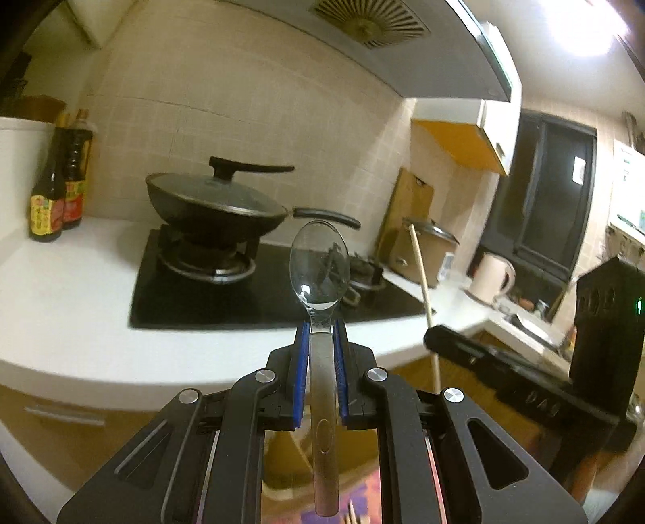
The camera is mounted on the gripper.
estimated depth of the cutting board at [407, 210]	1141 mm
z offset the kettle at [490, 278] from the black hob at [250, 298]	572 mm
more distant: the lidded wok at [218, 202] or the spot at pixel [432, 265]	the spot at pixel [432, 265]
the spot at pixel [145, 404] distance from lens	187 mm
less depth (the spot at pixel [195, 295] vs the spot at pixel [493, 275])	the spot at pixel [195, 295]
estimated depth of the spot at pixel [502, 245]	1317 mm
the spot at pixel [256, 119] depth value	653 mm
